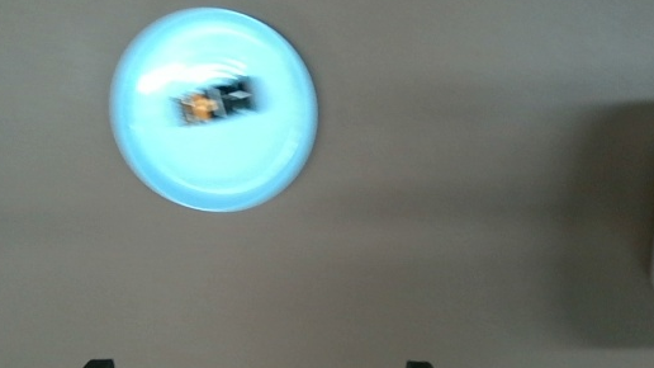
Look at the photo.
What depth would a depth sensor at the camera report for the light blue plate? Measure in cm.
47.8

Grasp planning: width of the light blue plate? Measure in cm.
19.1

